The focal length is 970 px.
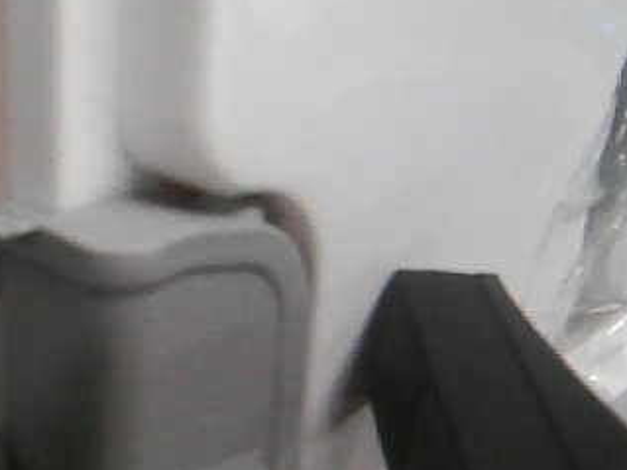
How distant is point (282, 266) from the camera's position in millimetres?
98

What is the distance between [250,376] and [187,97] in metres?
0.03

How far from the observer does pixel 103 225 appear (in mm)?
86

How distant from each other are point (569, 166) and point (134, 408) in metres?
0.09

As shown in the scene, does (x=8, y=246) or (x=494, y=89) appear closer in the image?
(x=8, y=246)

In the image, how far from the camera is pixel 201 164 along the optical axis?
9.0cm

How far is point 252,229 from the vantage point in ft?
0.30

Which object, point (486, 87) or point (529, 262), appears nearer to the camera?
point (486, 87)

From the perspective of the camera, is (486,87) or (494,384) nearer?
(494,384)

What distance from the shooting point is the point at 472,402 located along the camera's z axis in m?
0.09

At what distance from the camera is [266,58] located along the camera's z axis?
0.09m

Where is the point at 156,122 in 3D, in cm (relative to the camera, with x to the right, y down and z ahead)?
(-1.4, -1.0, 8.9)

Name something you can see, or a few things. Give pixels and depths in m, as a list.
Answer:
- grey latch (138, 441): 0.092 m

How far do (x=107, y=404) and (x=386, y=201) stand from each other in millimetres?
42

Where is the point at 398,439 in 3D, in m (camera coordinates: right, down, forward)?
(0.009, 0.021, 0.108)

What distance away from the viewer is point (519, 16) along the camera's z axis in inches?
4.78

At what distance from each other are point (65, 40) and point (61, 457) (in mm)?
40

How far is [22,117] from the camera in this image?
0.283 ft
